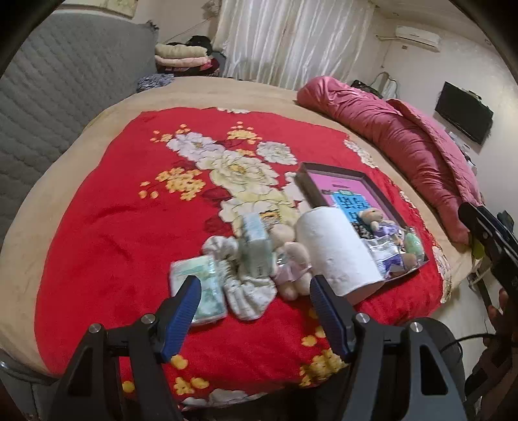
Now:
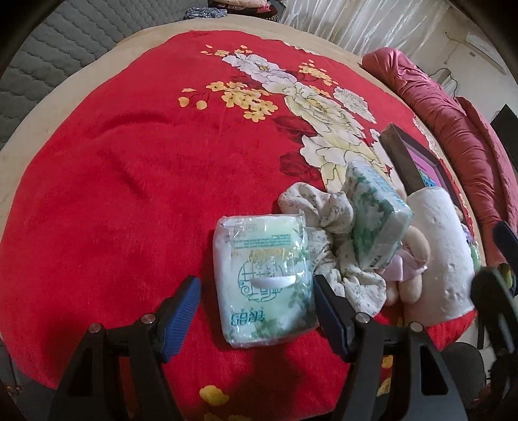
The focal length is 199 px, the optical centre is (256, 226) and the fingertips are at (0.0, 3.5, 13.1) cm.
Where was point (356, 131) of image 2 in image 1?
[270, 181]
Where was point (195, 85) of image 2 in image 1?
[148, 177]
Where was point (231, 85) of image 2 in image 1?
[173, 172]
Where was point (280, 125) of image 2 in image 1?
[206, 197]
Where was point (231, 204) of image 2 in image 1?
[177, 255]
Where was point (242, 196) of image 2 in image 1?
[182, 250]
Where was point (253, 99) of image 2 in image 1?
[188, 181]
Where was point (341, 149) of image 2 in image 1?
[250, 202]
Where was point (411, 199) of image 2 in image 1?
[296, 224]
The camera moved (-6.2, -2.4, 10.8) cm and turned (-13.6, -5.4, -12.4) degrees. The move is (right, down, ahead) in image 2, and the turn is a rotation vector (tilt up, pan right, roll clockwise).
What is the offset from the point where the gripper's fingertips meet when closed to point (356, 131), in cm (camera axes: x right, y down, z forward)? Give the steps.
Same point in image 1: (270, 181)
Lens distortion: too large to triangulate
Depth by eye ≈ 25.4 cm
Right of the camera ≈ 15.5 cm
Down from the camera ≈ -14.6 cm
From the fingertips = (right, down, depth) - fingertips = (15.5, -14.6, 25.4) - (0.0, 3.5, 13.1) = (15.5, -18.1, 12.3) cm
Would closing now pinch that exact spot? no
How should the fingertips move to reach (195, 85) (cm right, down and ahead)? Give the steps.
Same point in image 1: (148, 177)
Lens distortion: too large to triangulate
Depth by eye ≈ 19.7 cm
Right of the camera ≈ -7.8 cm
Down from the camera ≈ -17.8 cm
From the fingertips = (right, down, depth) - fingertips = (-7.8, -17.8, 19.7) - (0.0, 3.5, 13.1) = (-7.8, -21.3, 6.6) cm
Would closing now pinch that exact spot? no
